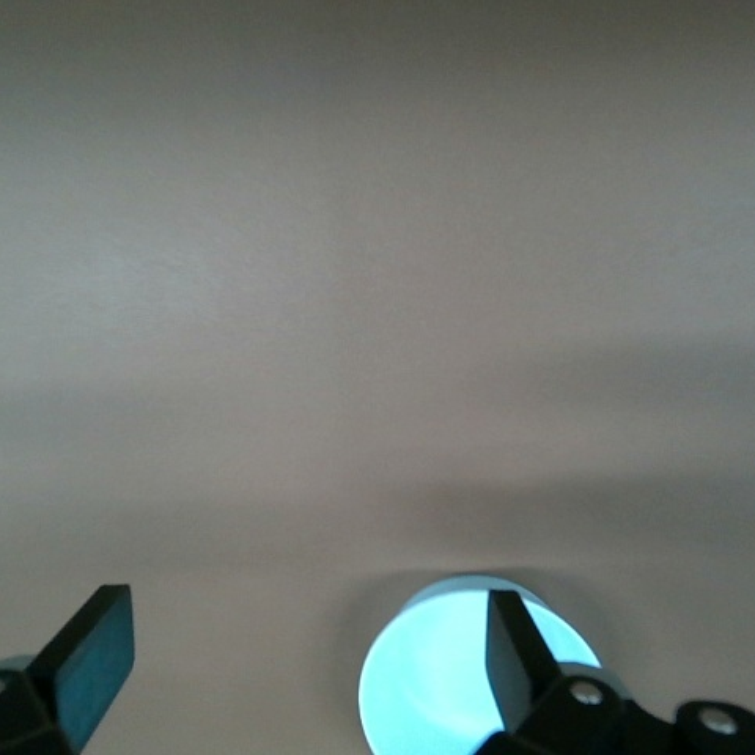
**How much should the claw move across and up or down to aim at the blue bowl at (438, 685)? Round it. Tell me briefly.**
Correction is 2 inches to the right and 5 inches down.

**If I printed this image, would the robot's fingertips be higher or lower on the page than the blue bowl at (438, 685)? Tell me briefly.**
In the image, the robot's fingertips appear higher than the blue bowl at (438, 685).

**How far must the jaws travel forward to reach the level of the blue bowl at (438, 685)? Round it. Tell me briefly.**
6 inches ahead.

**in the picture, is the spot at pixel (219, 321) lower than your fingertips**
No.

